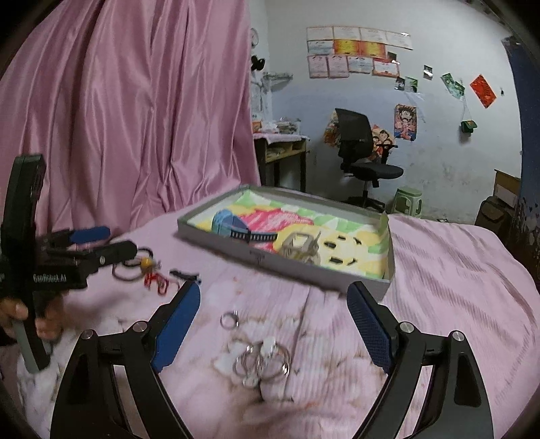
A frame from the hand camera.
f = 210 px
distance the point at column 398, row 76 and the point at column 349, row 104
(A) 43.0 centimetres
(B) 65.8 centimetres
(B)
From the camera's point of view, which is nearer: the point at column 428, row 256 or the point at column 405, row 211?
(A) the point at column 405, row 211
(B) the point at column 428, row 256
(B)
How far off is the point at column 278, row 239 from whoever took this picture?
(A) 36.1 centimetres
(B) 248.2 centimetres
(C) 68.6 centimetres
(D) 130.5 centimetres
(A)
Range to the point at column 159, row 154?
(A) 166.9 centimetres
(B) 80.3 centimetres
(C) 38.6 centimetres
(B)
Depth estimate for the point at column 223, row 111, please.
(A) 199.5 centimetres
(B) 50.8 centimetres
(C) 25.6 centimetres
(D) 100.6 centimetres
(D)
